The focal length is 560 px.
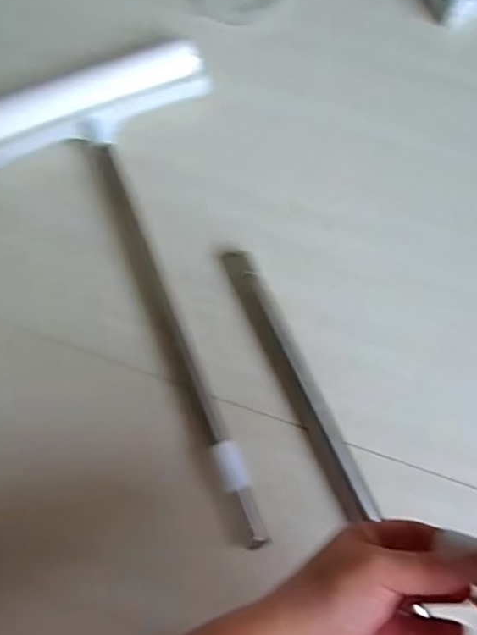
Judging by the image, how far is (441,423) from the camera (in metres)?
0.508

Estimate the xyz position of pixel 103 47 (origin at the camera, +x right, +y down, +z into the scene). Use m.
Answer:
(-0.156, -0.314, 0.656)

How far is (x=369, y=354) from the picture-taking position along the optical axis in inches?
21.19

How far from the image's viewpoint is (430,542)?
0.988 feet

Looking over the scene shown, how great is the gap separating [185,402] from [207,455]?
5.2 cm

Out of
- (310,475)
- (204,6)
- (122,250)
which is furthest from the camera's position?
(204,6)

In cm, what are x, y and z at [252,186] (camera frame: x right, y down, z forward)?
(1.5, -14.5, 61.8)

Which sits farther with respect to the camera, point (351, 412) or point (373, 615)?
point (351, 412)

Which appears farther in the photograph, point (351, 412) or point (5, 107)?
point (5, 107)

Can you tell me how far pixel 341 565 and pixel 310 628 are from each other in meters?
0.032

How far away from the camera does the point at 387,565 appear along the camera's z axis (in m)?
0.273

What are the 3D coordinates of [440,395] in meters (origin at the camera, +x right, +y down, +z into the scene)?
(0.190, 0.074, 0.513)

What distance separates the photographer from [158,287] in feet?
1.735

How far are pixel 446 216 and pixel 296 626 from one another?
0.433 m

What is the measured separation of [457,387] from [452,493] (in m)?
0.096

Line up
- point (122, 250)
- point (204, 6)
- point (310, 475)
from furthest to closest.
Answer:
point (204, 6)
point (122, 250)
point (310, 475)

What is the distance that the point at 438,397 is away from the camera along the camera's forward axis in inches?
20.22

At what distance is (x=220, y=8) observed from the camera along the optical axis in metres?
0.651

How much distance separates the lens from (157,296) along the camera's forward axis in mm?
529

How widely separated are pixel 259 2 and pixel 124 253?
0.355 meters

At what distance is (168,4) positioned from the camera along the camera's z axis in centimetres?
65.6

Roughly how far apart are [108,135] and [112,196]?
0.069 meters

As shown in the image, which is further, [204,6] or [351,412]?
[204,6]
